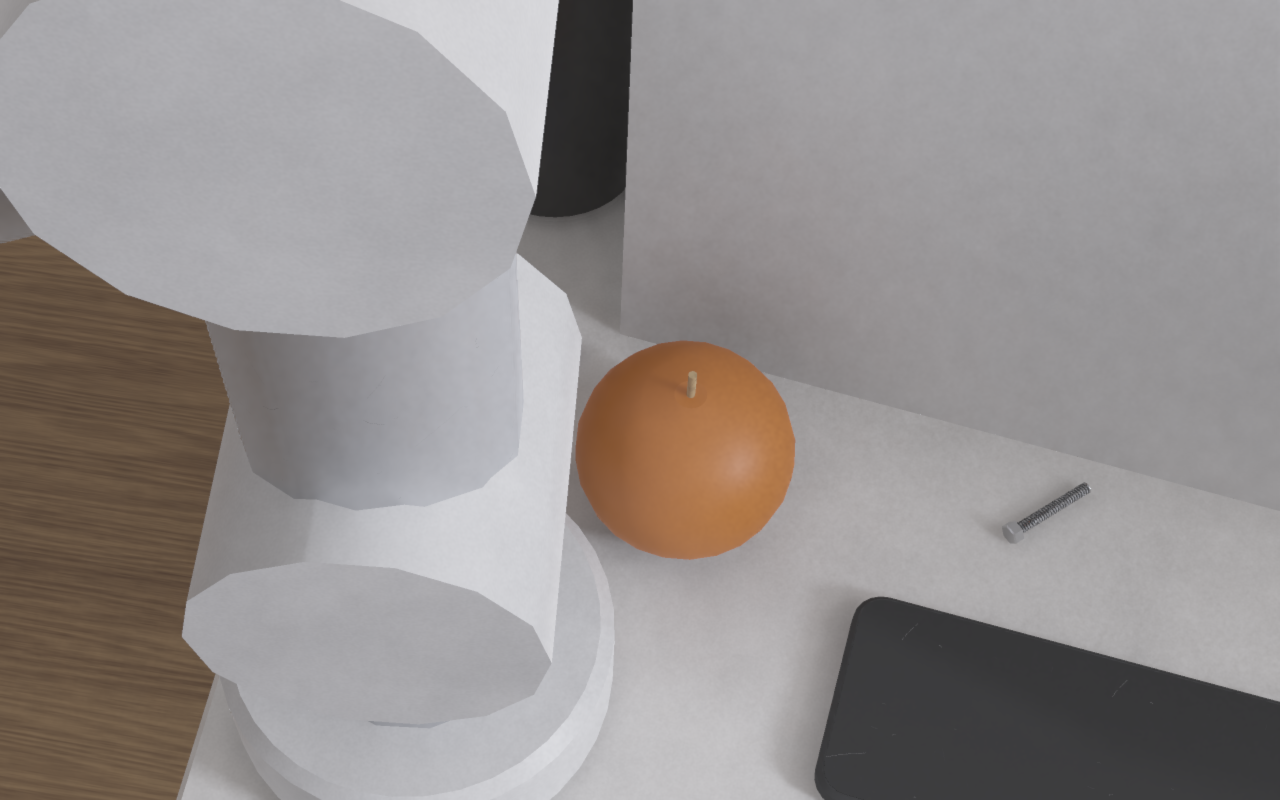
How far back from the lens is the surface at (388, 171), in m? A rough figure will do. -> 0.27 meters
How far back from the lens is the bolt at (1043, 513), in m? A rough figure will do. -> 0.57 meters
How far back from the lens is the surface at (1103, 84), in m? A rough figure will do. -> 0.45 meters
How far back from the lens is the surface at (695, 473), in m? A rough figure will do. -> 0.51 meters
How far back from the lens is the surface at (950, 58), in m? A rough figure will do. -> 0.46 meters
How far back from the lens is the surface at (342, 498), in m? A rough figure will do. -> 0.39 meters
